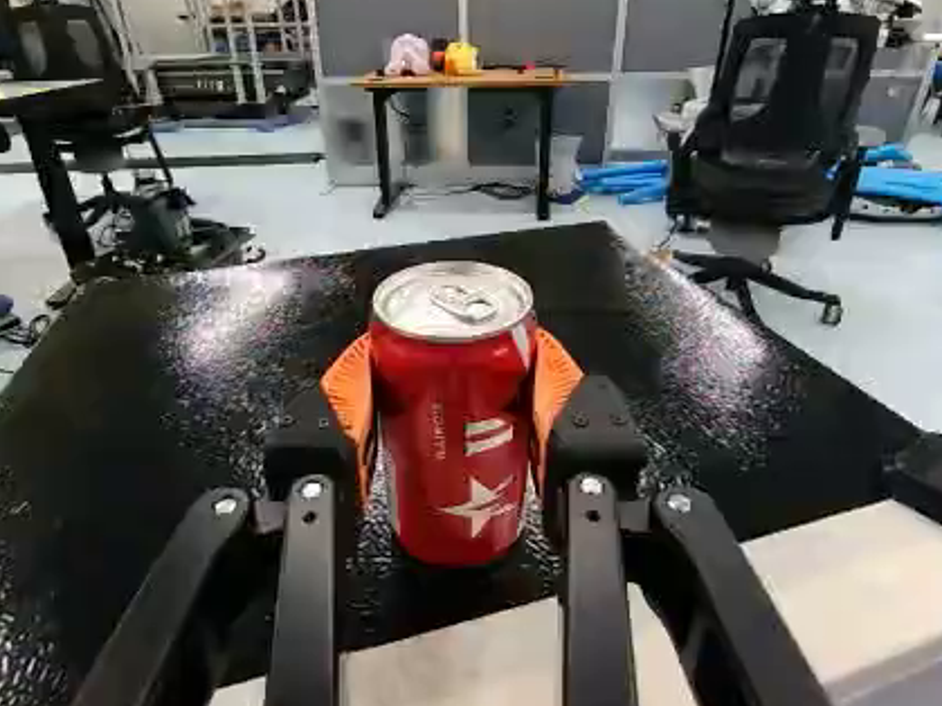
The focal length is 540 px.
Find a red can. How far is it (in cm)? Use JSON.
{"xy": [455, 419], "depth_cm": 17.1}
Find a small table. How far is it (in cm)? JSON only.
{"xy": [459, 79], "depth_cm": 249.8}
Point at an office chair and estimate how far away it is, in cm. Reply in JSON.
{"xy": [785, 113], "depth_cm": 161.0}
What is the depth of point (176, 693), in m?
0.10
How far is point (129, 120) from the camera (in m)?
2.62
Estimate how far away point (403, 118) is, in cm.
320.9
